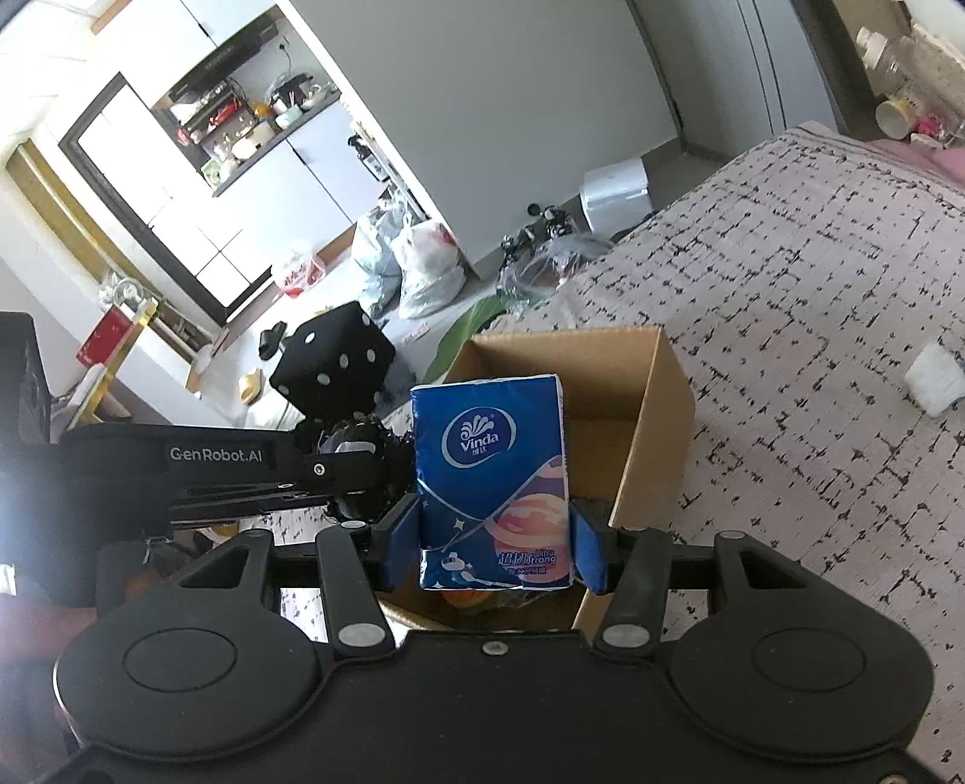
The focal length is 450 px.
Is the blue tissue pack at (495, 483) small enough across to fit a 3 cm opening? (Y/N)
N
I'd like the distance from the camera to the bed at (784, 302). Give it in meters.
0.311 m
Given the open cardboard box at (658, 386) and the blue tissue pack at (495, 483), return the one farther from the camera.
the open cardboard box
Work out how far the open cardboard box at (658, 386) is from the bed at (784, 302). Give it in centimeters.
18.8 cm
